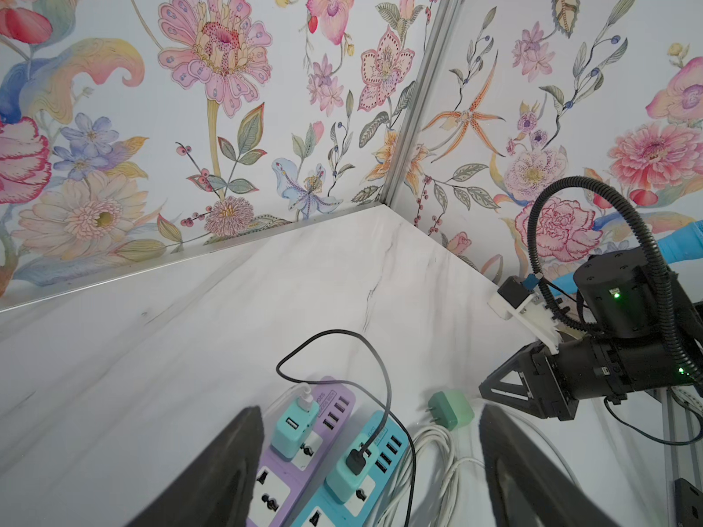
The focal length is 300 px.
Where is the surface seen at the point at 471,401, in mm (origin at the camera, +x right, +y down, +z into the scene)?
(174, 187, 420)

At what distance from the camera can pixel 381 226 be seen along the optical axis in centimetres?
72.8

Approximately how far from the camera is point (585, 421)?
17.22 inches

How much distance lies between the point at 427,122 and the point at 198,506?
822mm

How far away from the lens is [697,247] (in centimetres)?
35.7

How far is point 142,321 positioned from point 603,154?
0.792 metres

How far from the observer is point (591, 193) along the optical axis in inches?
21.42

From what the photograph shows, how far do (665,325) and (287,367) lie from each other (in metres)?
0.388

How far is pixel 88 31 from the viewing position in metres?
0.325

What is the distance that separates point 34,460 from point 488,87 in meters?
0.854

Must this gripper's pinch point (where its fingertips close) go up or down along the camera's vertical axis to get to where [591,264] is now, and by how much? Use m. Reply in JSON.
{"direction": "up", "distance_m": 0.048}

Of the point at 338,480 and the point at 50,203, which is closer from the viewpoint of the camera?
the point at 338,480

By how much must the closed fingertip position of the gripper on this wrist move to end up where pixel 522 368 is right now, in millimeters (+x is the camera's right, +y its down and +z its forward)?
(185, 62, 224)

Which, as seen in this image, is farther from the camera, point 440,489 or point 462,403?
point 462,403

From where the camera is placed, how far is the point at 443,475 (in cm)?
33.3

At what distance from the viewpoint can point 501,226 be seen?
2.245 feet

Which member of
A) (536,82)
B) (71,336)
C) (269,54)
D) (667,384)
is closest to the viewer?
(667,384)

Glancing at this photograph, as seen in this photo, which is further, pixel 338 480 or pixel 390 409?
pixel 390 409

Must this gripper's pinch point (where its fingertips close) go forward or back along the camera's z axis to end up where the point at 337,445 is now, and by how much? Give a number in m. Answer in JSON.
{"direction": "forward", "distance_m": 0.243}

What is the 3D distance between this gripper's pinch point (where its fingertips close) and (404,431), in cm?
27.9

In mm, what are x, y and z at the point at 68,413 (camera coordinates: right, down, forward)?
(-272, 136, 310)

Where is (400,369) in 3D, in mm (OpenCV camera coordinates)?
(72, 145, 431)

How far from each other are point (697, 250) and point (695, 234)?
20 millimetres

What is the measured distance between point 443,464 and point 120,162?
53.9cm

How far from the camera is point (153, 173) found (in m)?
0.441

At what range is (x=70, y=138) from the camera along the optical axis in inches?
14.26

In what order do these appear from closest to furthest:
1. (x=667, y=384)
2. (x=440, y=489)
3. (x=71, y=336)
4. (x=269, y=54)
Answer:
1. (x=667, y=384)
2. (x=440, y=489)
3. (x=71, y=336)
4. (x=269, y=54)
